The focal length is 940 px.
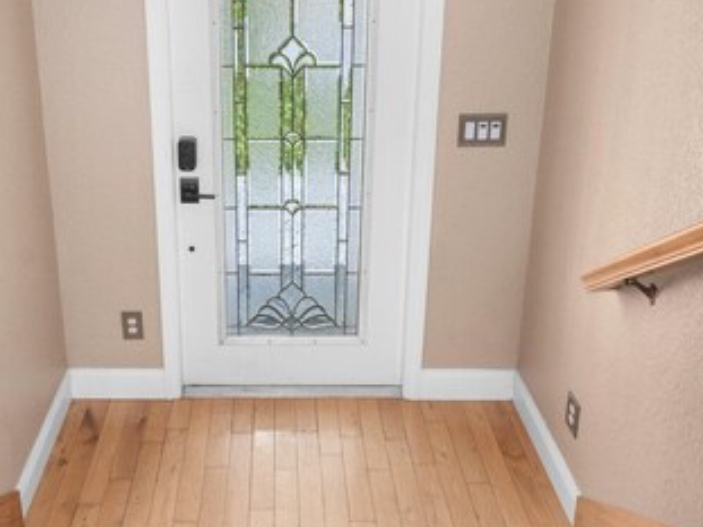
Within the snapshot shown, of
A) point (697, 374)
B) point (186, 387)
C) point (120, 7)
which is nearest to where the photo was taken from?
point (697, 374)

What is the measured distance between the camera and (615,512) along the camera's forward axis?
2.75 meters

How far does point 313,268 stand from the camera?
3748 mm

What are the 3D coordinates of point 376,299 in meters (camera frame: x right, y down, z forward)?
(0.10, 0.15, 3.82)

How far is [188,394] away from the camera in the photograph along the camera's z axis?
156 inches

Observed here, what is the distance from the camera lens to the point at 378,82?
3.41 meters

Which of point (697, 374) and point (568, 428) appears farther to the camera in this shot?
point (568, 428)

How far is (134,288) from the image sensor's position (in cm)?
371

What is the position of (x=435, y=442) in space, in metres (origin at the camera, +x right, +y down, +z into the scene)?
(0.33, 0.70, 3.72)

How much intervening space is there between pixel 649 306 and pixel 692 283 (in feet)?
0.96

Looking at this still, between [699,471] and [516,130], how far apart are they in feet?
5.47

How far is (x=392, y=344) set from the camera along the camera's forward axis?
3929 millimetres

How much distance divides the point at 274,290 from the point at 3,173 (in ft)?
4.05

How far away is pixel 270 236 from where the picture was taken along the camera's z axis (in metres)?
3.65

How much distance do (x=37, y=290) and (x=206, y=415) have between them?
2.93ft

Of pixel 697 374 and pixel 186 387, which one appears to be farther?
pixel 186 387

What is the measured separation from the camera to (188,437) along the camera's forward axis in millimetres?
3678

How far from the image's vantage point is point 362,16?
10.9 ft

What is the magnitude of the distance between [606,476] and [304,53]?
1750 mm

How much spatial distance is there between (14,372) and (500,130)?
1.93 metres

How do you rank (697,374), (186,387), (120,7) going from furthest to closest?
(186,387) → (120,7) → (697,374)

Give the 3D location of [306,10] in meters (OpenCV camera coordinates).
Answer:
(-0.16, -0.89, 3.29)

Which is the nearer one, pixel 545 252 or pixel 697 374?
pixel 697 374
